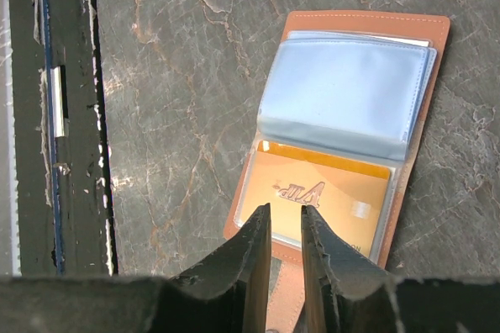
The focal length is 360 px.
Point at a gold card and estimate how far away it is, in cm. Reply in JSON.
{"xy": [299, 177], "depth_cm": 21.9}
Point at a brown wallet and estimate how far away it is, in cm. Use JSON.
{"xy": [386, 24], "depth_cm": 21.0}
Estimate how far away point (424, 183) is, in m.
0.202
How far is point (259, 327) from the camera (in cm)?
9.9
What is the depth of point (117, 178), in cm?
29.8
